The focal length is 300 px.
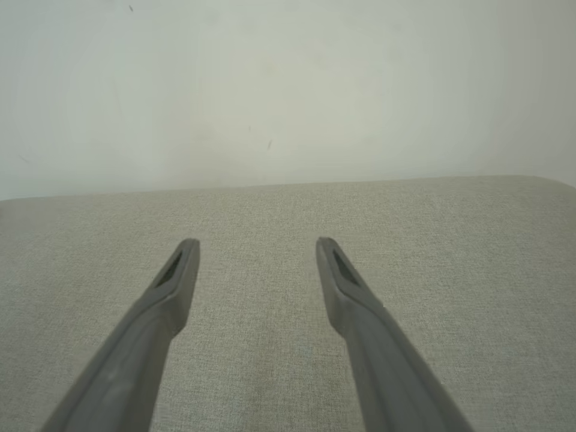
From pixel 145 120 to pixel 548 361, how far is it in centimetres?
61.6

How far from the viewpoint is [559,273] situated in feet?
0.835

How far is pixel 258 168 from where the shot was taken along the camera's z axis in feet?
1.841

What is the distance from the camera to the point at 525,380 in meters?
0.188

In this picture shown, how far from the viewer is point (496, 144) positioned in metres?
0.500

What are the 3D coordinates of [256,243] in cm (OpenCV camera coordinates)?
(-3.4, 2.9, 31.1)

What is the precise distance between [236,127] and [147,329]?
1.609 ft

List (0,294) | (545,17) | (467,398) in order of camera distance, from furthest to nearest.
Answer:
(545,17) → (0,294) → (467,398)

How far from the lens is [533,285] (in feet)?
0.810

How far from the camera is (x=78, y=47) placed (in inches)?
18.25

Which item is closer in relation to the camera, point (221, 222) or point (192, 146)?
point (221, 222)

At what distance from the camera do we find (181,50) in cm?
46.0

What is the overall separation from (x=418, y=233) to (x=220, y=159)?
0.386 metres

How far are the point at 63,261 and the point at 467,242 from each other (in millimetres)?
437

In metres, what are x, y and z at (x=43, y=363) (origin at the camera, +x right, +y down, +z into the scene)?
(-0.205, 0.123, 0.215)

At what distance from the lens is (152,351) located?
0.224 feet

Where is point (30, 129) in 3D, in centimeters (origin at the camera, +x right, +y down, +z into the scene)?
(-51.9, -17.7, 55.1)

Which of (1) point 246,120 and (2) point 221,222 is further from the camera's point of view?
(1) point 246,120

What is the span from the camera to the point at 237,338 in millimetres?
223

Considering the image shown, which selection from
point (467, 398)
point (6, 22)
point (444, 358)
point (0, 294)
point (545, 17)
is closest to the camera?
point (467, 398)

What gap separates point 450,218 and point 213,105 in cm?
40.0

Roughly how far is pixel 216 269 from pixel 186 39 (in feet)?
1.225

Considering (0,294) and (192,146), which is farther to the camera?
(192,146)
